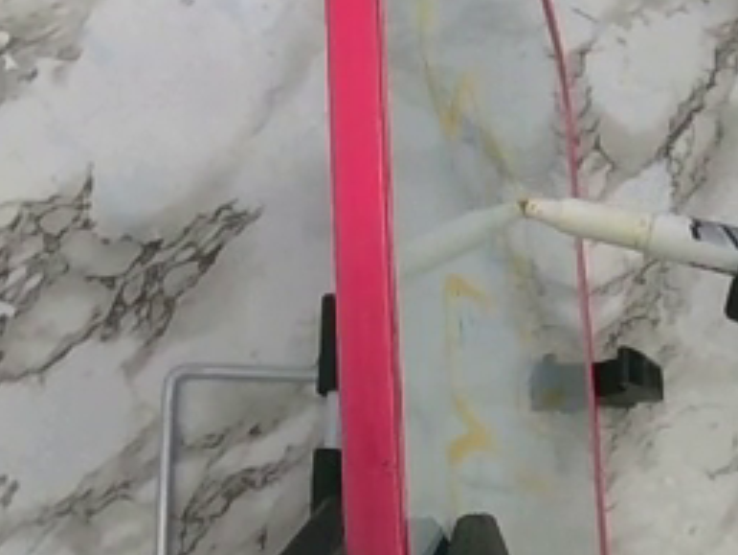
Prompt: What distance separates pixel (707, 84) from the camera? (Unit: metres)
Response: 0.463m

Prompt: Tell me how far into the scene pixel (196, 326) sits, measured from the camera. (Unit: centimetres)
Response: 38.5cm

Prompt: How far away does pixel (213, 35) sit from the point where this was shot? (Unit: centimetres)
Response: 41.9cm

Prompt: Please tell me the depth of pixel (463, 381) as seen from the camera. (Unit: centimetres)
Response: 16.2cm

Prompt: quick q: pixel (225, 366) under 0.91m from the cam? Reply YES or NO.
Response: YES

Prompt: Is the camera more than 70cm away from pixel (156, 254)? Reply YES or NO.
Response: NO

